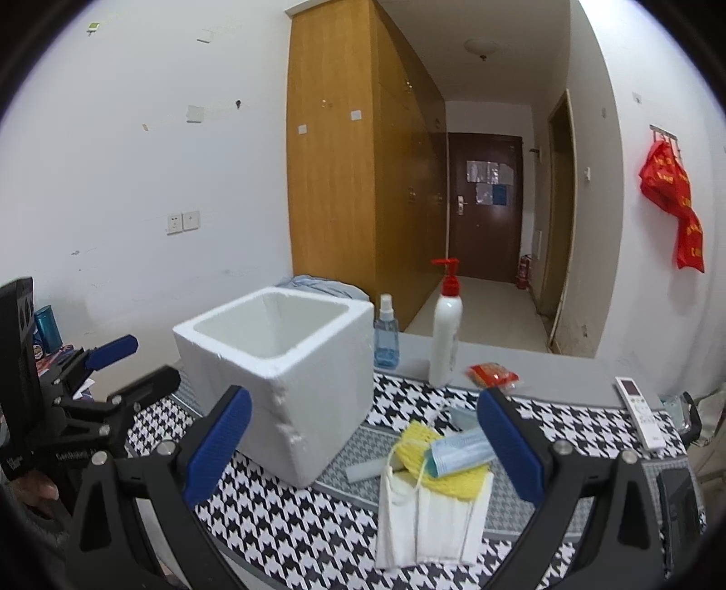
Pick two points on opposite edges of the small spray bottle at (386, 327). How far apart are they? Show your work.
Physical size ≈ 13.3 cm
Opposite edges: (386, 293), (386, 368)
Size in pixels = 368 − 293 = 75 px
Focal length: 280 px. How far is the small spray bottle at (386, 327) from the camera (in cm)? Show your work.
Depth = focal length × physical size ÷ size in pixels = 280 × 13.3 ÷ 75 = 49.7 cm
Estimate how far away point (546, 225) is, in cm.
232.6
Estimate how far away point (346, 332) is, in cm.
27.7
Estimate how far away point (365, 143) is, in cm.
129.2
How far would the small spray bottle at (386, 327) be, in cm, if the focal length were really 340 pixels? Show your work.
Depth = focal length × physical size ÷ size in pixels = 340 × 13.3 ÷ 75 = 60.3 cm
